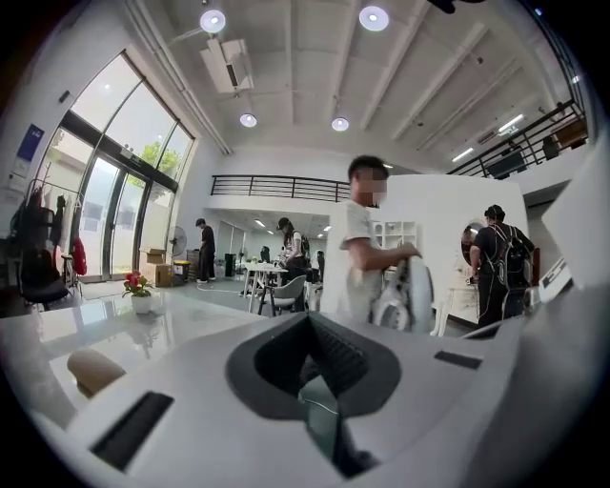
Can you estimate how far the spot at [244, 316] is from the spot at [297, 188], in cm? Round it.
454
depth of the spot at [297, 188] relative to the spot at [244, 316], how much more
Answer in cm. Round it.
401
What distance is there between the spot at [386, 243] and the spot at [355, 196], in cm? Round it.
298
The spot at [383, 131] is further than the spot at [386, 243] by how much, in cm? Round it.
114
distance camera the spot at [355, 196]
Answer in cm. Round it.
70
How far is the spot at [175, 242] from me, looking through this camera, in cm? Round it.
300
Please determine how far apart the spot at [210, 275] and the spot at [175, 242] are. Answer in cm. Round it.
130
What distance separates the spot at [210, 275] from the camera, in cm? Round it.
361
